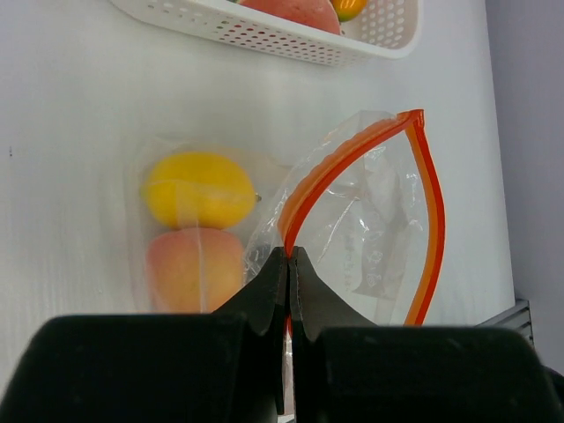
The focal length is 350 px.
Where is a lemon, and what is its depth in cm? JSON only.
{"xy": [196, 189], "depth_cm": 25.6}
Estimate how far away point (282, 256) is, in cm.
13.0
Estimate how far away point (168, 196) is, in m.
0.251
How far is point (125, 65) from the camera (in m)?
0.282
